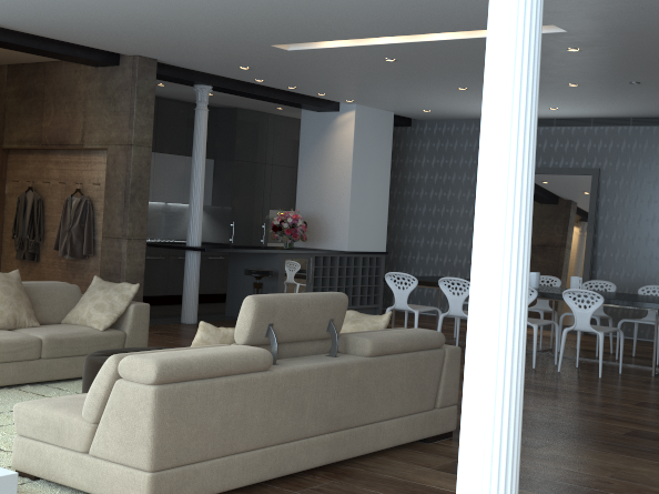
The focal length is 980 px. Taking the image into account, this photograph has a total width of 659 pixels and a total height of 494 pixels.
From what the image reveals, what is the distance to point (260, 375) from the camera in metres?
4.84

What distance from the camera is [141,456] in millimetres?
4365

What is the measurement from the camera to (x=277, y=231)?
1336cm

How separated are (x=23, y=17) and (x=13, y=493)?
5728 mm

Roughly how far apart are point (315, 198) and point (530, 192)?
11.4 metres

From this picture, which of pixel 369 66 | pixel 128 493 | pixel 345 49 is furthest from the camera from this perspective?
pixel 369 66

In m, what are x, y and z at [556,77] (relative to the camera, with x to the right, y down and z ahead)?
(2.38, -1.79, 10.16)

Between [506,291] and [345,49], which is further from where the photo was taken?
[345,49]

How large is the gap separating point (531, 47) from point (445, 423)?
3.81 metres

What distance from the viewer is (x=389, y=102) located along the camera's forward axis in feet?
43.7

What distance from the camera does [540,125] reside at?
1392cm

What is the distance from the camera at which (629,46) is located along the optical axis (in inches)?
324

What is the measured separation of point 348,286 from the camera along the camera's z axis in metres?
14.0

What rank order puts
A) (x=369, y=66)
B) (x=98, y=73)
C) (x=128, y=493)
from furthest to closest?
1. (x=98, y=73)
2. (x=369, y=66)
3. (x=128, y=493)

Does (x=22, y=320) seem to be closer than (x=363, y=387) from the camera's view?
No

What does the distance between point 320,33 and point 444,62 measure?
161 centimetres

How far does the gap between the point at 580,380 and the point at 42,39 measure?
6.29 meters

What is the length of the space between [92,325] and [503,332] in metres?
5.64

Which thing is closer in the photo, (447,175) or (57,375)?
(57,375)

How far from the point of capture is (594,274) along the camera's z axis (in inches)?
526

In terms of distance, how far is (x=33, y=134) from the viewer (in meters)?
11.8

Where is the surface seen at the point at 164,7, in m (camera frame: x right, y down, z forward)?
(-1.33, -1.95, 8.08)

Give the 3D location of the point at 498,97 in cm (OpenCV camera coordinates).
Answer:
(49, -43, 280)
